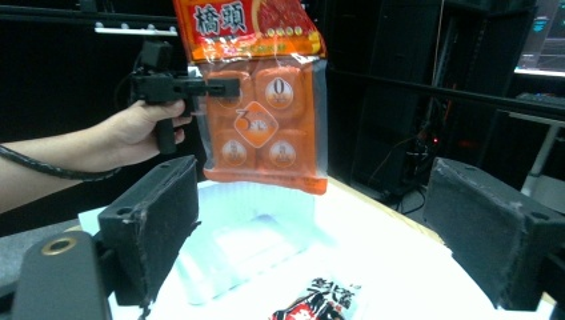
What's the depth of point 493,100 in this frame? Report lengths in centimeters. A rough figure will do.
98 cm from the camera.
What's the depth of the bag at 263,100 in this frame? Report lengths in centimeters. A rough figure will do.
37 cm from the camera.
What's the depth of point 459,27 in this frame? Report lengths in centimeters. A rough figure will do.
173 cm from the camera.
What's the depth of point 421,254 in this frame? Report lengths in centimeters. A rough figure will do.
49 cm from the camera.
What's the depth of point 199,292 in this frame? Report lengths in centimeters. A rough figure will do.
38 cm from the camera.
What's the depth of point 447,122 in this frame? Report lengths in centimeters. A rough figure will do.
197 cm from the camera.
